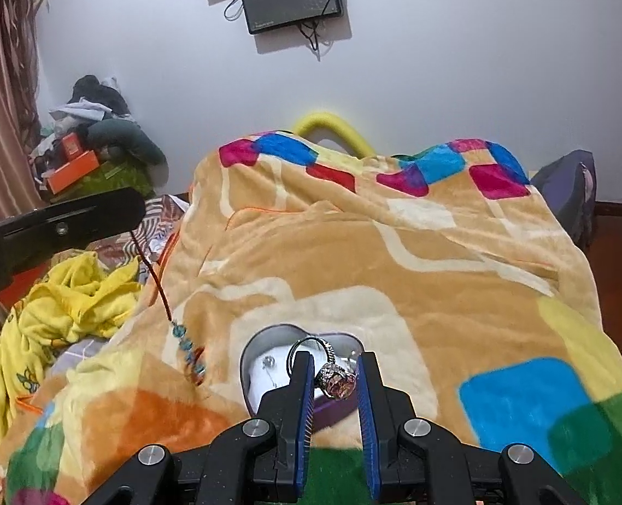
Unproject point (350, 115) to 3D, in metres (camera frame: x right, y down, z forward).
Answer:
(0.163, -0.603, 1.385)

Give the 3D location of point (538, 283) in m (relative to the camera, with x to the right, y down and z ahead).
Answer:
(0.264, 0.032, 0.328)

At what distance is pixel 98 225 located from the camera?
0.110m

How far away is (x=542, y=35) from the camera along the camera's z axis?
0.923 m

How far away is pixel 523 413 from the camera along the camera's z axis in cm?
18.2

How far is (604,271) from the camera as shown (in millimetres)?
983

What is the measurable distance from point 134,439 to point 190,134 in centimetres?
166.4

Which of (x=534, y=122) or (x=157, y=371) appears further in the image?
(x=534, y=122)

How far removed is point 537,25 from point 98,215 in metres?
1.571

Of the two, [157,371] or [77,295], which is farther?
[77,295]

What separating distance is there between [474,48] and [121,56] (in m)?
1.712

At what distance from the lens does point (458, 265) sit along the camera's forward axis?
33.5cm

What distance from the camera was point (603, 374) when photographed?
0.612ft

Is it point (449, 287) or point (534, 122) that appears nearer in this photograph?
point (449, 287)

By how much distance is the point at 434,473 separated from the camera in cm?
5.6

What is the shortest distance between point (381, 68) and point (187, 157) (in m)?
1.072

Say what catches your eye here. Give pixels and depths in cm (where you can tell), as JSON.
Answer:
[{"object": "heart-shaped silver tin", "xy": [258, 351], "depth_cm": 27.0}, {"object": "thin silver hoop", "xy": [310, 348]}, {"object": "pink stone", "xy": [338, 381], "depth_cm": 12.4}]

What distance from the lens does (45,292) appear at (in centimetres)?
54.0
